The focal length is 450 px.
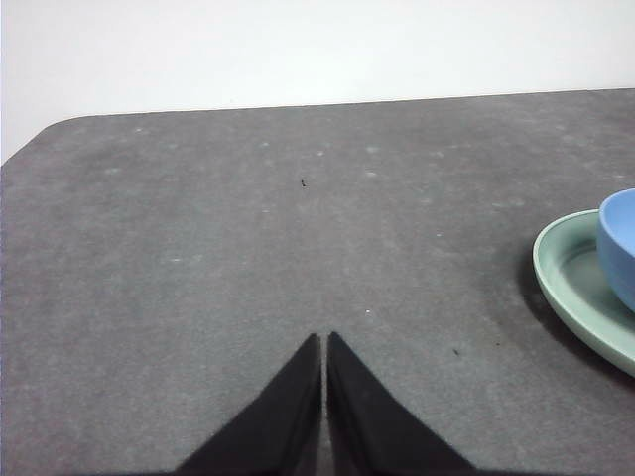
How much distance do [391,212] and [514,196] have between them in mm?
128

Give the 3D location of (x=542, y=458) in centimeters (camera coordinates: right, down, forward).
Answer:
(10.5, 10.6, 21.8)

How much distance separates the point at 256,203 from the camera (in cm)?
43.8

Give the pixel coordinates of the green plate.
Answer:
(571, 284)

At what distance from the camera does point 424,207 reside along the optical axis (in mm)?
428

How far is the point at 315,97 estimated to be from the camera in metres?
0.69

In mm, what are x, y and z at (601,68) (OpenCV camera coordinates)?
(451, -277, 737)

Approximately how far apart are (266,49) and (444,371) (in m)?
0.54

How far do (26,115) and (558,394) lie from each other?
734mm

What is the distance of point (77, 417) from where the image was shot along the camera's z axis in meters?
0.24

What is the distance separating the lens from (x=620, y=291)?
0.919ft

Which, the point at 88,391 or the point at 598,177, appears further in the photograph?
the point at 598,177

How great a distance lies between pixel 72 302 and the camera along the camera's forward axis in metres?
0.32

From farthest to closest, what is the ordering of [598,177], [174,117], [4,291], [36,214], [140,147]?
[174,117] → [140,147] → [598,177] → [36,214] → [4,291]

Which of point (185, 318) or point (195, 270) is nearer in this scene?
point (185, 318)

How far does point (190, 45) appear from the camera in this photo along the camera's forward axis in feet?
2.07

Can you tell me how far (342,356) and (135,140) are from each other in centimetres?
55.8

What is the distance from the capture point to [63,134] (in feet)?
1.97
